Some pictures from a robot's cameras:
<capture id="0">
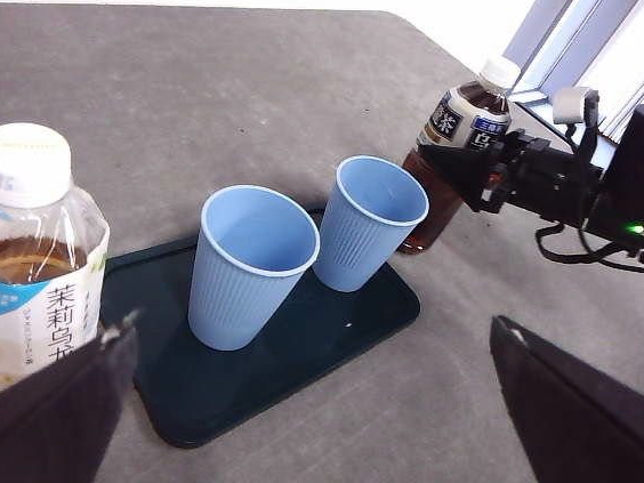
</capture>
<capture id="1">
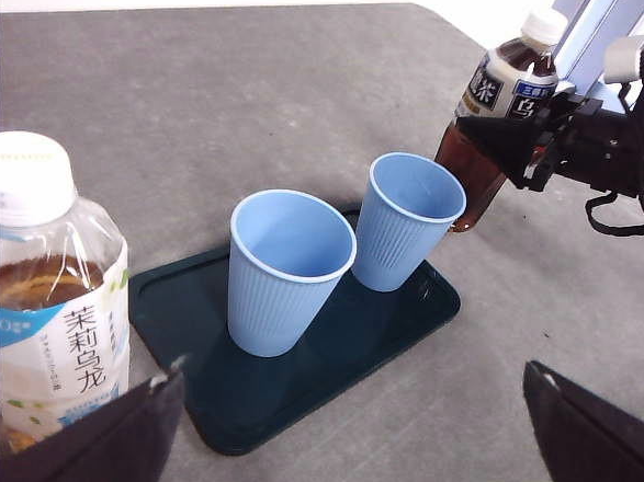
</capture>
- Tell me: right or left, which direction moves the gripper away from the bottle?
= left
